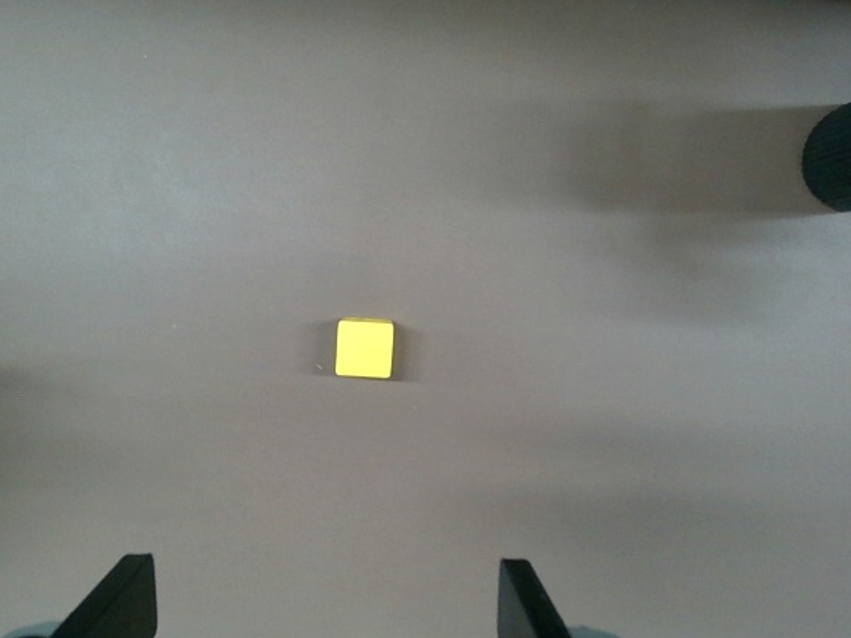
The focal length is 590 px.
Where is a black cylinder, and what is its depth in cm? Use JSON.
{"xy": [826, 162], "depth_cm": 50.4}
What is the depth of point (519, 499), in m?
0.590
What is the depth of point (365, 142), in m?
0.552
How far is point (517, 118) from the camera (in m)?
0.543
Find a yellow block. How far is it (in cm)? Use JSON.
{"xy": [365, 339], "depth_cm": 51.7}
